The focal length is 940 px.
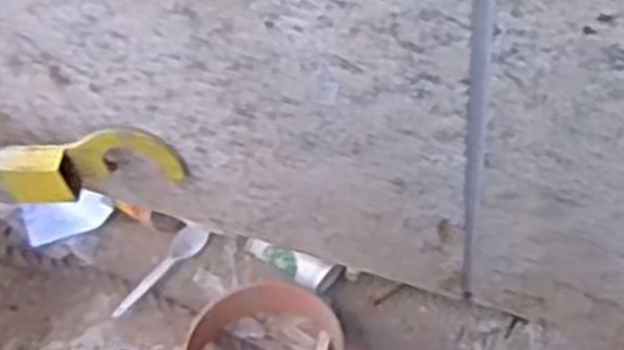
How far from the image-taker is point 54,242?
1.120 metres

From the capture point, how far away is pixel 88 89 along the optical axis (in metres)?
0.815

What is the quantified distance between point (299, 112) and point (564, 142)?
0.675ft

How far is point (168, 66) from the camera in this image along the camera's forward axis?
73.3cm

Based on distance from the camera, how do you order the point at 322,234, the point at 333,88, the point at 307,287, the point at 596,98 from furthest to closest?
the point at 307,287 → the point at 322,234 → the point at 333,88 → the point at 596,98

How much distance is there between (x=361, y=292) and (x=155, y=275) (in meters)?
0.231

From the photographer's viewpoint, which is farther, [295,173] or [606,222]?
[295,173]

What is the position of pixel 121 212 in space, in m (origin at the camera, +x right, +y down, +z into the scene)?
(-0.216, 0.044, 1.113)

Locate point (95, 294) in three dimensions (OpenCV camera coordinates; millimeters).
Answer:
(-239, 134, 1081)

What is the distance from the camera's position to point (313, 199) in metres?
0.831

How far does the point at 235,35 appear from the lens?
657 mm

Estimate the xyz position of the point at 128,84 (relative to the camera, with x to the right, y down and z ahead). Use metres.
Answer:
(-0.144, -0.071, 0.780)

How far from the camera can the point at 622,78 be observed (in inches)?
21.26

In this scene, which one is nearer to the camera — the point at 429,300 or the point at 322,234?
the point at 322,234

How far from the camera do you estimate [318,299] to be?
1010 millimetres

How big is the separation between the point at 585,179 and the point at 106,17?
0.361m

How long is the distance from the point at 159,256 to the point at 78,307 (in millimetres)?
102

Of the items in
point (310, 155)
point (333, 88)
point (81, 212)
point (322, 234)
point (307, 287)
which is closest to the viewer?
point (333, 88)

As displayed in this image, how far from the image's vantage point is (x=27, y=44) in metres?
0.785

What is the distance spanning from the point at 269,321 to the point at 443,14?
0.557 metres

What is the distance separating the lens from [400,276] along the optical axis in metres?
0.911

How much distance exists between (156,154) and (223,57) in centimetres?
18.4

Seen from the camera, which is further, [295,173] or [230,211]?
[230,211]
